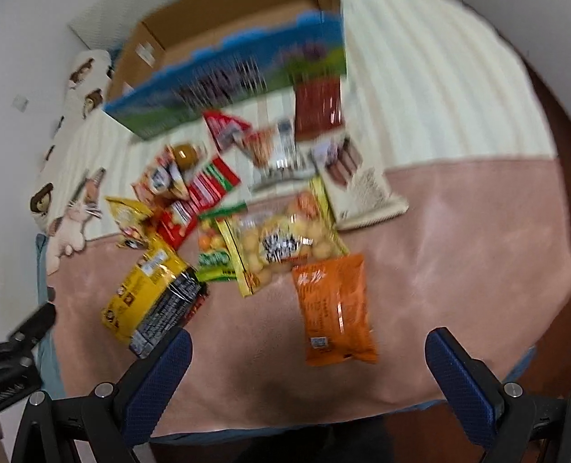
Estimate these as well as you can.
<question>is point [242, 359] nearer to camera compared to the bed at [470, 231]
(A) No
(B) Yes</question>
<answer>(A) No</answer>
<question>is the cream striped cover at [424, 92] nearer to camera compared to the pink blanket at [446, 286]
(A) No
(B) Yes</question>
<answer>(A) No</answer>
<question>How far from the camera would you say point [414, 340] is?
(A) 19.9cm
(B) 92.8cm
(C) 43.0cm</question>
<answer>(A) 19.9cm</answer>
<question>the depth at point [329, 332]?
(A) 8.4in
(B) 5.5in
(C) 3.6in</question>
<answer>(A) 8.4in</answer>
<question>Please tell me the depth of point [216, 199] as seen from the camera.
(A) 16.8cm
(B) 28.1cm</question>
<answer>(B) 28.1cm</answer>
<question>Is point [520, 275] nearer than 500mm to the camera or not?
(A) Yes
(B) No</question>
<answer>(A) Yes</answer>
